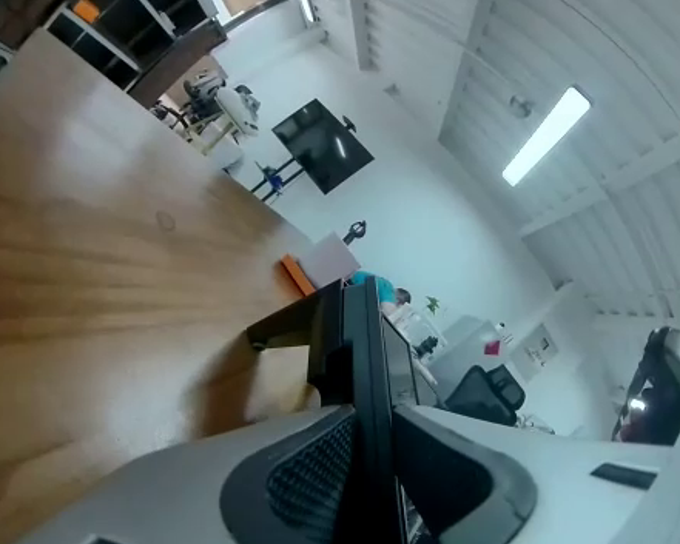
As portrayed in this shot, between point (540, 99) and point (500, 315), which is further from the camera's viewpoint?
point (500, 315)

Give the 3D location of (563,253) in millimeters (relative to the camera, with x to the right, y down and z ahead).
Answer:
(2770, -270, 2104)

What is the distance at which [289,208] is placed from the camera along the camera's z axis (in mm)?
3266

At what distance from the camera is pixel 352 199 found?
307.2 cm

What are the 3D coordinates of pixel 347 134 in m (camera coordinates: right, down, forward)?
(0.062, -1.952, 3.058)

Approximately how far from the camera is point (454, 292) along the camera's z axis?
2678 millimetres

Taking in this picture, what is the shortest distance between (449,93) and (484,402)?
9.898ft

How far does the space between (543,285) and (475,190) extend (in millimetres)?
1668

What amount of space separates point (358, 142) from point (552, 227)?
9.142 ft

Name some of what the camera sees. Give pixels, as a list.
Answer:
- thin black telephone [367, 399]

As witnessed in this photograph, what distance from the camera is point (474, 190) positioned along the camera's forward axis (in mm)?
2794

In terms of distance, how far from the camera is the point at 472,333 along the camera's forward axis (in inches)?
76.48

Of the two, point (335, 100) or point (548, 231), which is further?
point (335, 100)

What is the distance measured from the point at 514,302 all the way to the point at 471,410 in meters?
1.963

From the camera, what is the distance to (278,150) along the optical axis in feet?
11.214

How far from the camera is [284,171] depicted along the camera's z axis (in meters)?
3.351

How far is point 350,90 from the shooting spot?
10.783 feet

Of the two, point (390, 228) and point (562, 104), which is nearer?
point (562, 104)
